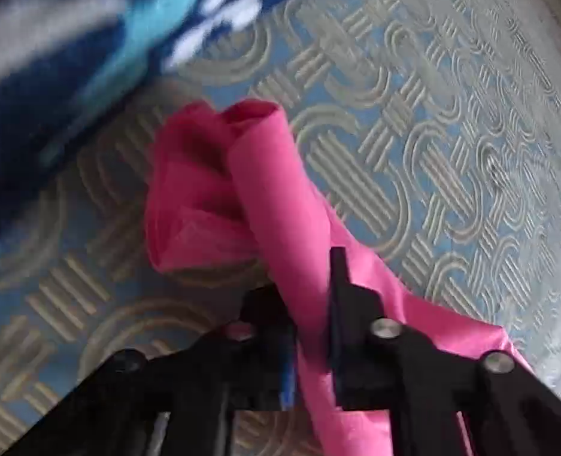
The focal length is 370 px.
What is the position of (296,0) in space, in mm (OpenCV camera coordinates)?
(7, -133, 188)

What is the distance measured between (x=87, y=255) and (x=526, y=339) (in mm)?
330

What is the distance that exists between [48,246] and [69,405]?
2.74 inches

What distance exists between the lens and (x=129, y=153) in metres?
0.130

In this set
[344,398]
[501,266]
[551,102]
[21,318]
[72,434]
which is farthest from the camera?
[551,102]

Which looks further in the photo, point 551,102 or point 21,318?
point 551,102

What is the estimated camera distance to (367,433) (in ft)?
0.434

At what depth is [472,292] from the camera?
0.753ft

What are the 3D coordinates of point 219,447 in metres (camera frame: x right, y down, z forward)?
(-0.011, 0.037, 0.054)

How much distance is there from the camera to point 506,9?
410 mm

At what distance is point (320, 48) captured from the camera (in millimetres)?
192

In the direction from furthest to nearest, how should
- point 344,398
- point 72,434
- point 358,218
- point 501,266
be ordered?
point 501,266 > point 358,218 > point 344,398 > point 72,434

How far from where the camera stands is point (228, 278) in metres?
0.144

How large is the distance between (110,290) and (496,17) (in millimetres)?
517

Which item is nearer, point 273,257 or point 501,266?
point 273,257

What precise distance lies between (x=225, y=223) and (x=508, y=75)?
397mm

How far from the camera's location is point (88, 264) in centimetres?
11.6

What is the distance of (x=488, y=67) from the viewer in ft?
1.019

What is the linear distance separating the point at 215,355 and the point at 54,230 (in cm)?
7.7

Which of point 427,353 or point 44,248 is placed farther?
point 44,248

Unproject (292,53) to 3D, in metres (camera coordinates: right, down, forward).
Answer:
(0.005, -0.092, 0.181)

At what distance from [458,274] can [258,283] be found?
0.145m

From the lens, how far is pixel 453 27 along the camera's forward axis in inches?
11.34
